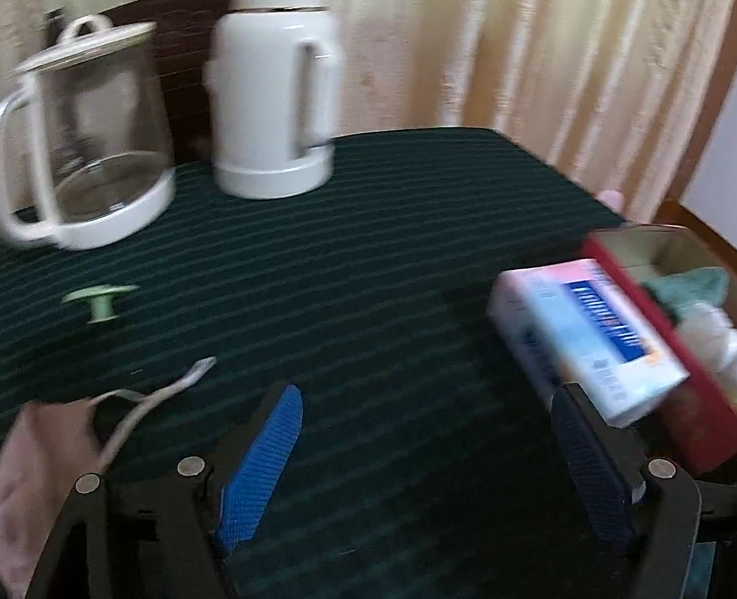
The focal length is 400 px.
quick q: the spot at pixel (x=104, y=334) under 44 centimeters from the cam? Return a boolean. true
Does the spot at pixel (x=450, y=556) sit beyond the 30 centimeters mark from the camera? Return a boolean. false
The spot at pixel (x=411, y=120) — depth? around 68.9 centimeters
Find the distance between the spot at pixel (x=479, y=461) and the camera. around 20.7 centimeters
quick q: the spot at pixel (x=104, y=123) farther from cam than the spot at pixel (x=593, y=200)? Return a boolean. false
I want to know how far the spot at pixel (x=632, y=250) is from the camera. around 34.5 centimeters
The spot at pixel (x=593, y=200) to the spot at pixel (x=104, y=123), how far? around 58.0 centimeters
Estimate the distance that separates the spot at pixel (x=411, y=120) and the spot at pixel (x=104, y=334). around 63.6 centimeters
